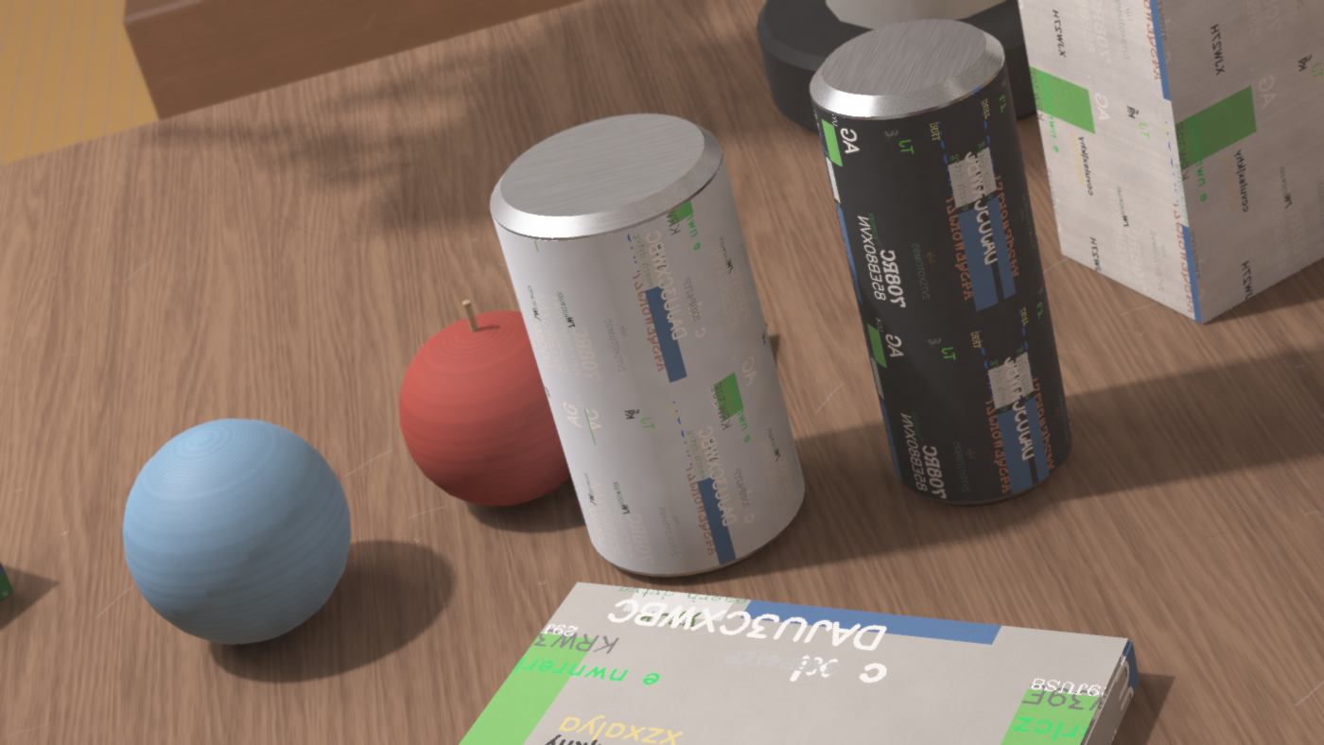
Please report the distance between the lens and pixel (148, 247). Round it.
Around 1.00 m

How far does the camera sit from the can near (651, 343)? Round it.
Around 0.67 m

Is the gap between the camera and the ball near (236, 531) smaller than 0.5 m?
No

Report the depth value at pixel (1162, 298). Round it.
Around 0.78 m

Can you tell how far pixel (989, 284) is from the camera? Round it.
Around 0.67 m

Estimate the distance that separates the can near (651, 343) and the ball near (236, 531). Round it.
Around 0.13 m

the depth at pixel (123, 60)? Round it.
Around 3.10 m

